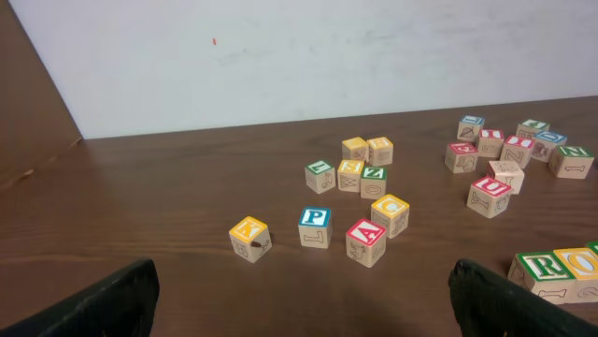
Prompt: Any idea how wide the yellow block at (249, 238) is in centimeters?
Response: 4.6

